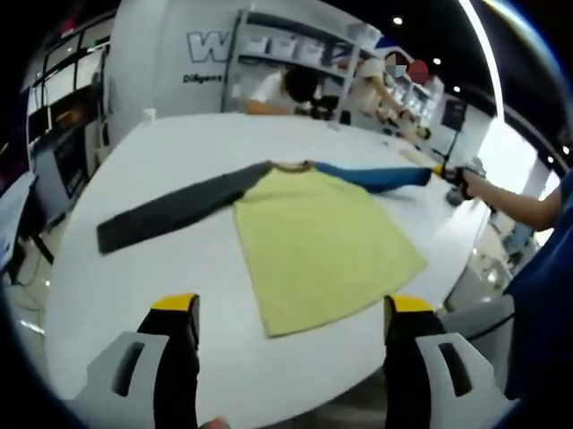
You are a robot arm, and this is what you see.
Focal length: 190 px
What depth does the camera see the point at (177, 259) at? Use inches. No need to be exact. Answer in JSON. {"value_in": 10}
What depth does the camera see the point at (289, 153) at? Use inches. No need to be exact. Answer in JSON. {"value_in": 25}
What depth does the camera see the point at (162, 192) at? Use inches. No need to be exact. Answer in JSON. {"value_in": 14}
